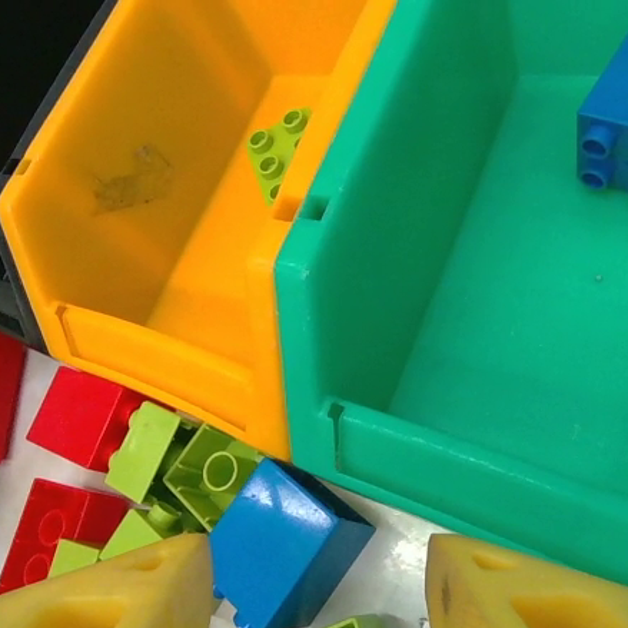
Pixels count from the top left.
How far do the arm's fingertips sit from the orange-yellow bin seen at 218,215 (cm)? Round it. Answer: roughly 20cm
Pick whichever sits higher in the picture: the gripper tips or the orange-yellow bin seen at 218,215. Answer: the orange-yellow bin seen at 218,215
